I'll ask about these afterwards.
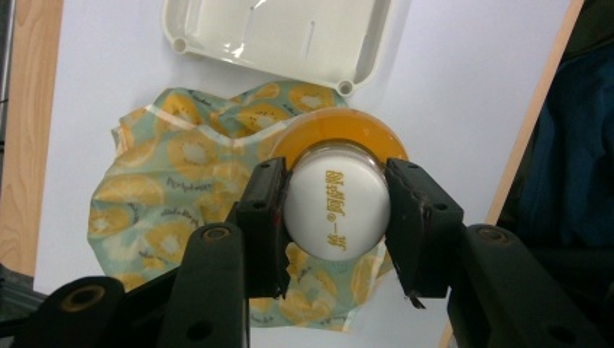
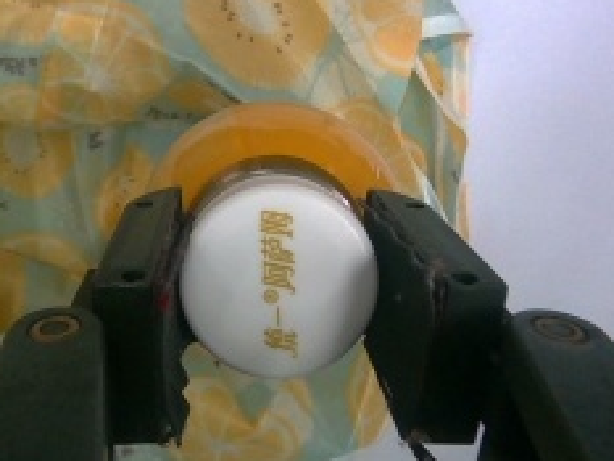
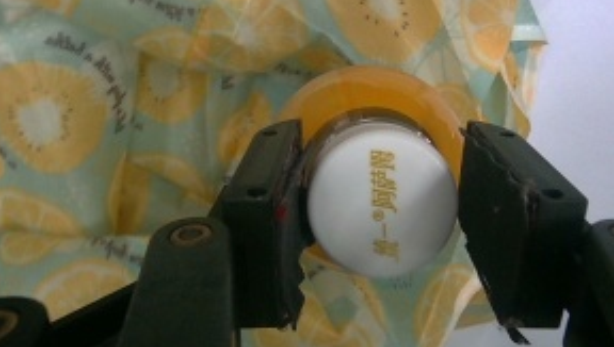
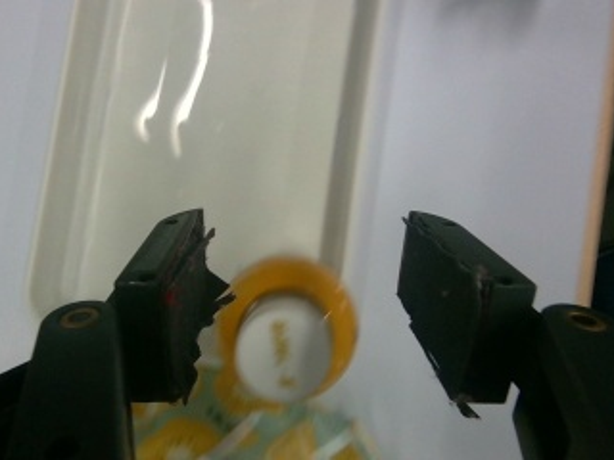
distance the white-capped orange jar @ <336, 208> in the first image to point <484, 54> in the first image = 296 mm
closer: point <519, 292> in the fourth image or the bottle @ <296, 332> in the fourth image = point <519, 292> in the fourth image
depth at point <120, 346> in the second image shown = 75 mm
